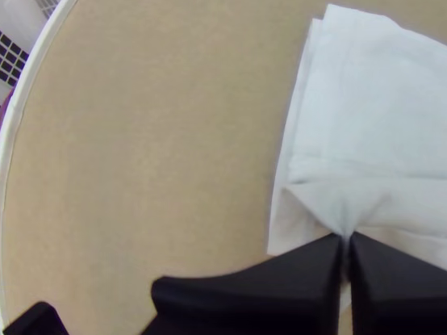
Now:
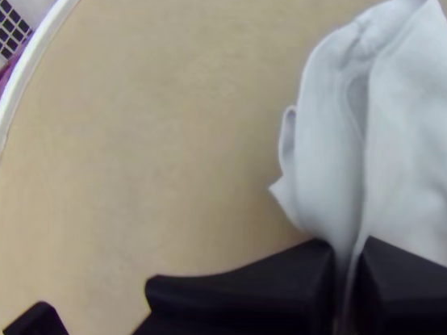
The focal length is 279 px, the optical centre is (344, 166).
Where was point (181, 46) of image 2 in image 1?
[159, 9]
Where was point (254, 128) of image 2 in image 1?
[220, 51]
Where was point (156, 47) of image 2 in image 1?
[141, 14]
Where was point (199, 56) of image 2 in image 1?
[174, 12]
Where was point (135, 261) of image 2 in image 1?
[125, 177]
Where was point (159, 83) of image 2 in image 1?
[144, 37]
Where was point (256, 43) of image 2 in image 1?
out of view
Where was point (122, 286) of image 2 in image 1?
[113, 205]
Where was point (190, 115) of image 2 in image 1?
[169, 52]
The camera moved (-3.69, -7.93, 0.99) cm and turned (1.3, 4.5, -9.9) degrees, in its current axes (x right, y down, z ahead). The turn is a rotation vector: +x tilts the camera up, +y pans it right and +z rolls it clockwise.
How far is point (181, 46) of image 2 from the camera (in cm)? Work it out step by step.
In image 1: (159, 9)
Lens distortion: too large to triangulate
Depth ≈ 16.0 cm
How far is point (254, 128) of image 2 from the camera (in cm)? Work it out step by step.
In image 1: (220, 51)
Lens distortion: too large to triangulate
Depth ≈ 17.6 cm
